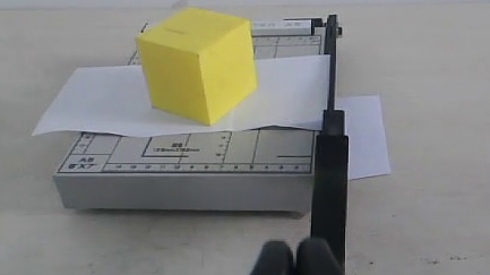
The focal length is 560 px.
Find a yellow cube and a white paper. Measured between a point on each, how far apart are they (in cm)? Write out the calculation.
Yellow cube: at (197, 57), depth ~ 37.5 cm
White paper: at (101, 100), depth ~ 44.6 cm
Gap in the image plane ~ 9.2 cm
Depth gap = 44.6 - 37.5 = 7.1 cm
Distance = sqrt(gap in the image plane**2 + depth gap**2) = sqrt(9.2**2 + 7.1**2) = 11.6 cm
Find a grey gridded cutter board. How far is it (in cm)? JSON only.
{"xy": [259, 170], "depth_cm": 36.2}
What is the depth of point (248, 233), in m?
0.37
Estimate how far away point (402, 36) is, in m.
0.59
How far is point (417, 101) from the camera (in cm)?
48.5
